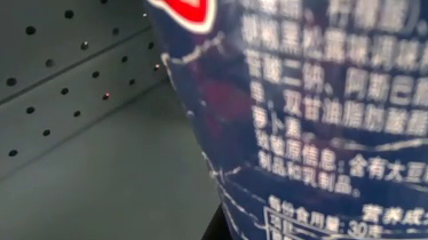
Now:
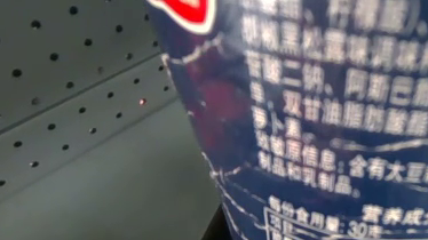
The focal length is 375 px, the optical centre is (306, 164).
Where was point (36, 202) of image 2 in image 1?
[14, 192]
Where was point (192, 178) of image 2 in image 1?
[186, 167]
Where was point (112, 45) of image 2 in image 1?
[97, 18]
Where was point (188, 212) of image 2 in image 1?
[182, 204]
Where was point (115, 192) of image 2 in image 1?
[102, 181]
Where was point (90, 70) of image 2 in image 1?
[73, 47]
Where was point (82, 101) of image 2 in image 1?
[64, 81]
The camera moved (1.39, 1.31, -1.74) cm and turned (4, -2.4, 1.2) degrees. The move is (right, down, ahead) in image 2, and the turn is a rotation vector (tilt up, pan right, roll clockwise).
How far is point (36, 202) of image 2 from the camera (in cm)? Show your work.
Same point in image 1: (14, 192)
Lens distortion: too large to triangulate
Depth ≈ 28.3 cm
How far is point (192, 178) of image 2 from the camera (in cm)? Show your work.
Same point in image 1: (186, 167)
Lens distortion: small
Corrected for the turn = (186, 167) rotated by (-4, 2.4, -1.2) degrees = (203, 195)
Shift in y = 195 − 178 = 17 px
Pixels from centre = 195 − 164 = 31 px
Depth = (focal length × move down − pixels from centre × move ahead) ÷ shift = (375 × 1.31 − 31 × (-1.74)) ÷ 17 = (491.25 − (-53.94)) ÷ 17 = 545.19 ÷ 17 = 32.1 cm
